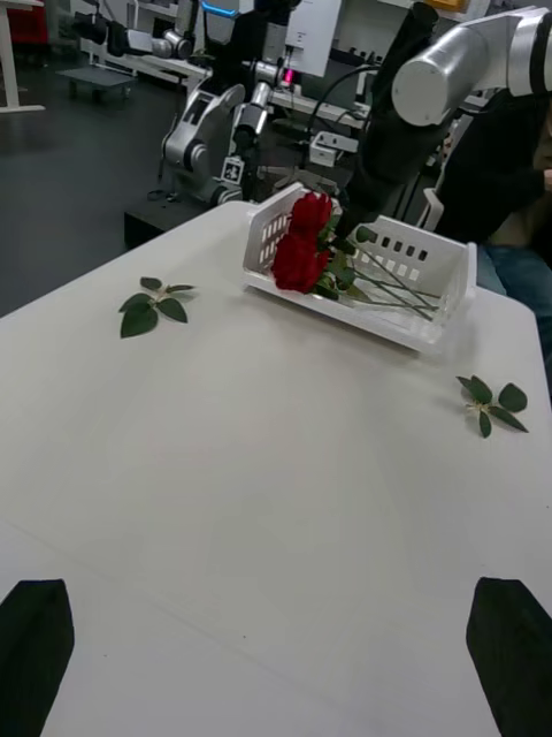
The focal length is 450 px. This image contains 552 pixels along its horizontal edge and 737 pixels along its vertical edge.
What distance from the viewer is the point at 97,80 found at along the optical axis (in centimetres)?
473.7

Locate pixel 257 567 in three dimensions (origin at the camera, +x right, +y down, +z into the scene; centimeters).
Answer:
(-1.4, 17.3, 39.3)

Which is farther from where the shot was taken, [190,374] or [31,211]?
[31,211]

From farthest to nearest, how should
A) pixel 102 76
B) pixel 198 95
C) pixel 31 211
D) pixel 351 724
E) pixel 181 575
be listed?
pixel 102 76 > pixel 31 211 > pixel 198 95 > pixel 181 575 > pixel 351 724

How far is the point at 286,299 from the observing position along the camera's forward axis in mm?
761

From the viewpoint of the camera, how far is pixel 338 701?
32.6 centimetres

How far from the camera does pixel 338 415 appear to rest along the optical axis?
568 millimetres

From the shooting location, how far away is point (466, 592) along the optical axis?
41.5cm

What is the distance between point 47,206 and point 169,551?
111.46 inches

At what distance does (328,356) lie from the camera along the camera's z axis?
0.66 m

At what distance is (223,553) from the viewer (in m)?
0.40

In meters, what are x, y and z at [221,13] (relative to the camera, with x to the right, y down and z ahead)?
(-0.213, -1.455, 1.824)

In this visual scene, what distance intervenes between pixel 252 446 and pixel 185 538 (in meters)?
0.13

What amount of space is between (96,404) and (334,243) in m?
0.48

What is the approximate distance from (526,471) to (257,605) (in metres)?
0.39

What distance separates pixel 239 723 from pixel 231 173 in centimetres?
203.5

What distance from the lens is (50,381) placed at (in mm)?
511

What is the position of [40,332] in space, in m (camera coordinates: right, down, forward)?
(-0.297, -0.047, 0.572)

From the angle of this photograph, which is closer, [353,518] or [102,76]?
[353,518]

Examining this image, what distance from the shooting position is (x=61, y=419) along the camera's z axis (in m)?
0.47

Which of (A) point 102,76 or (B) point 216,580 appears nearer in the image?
(B) point 216,580

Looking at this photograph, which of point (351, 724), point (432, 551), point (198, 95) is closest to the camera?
point (351, 724)

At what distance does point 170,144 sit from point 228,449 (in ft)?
6.27
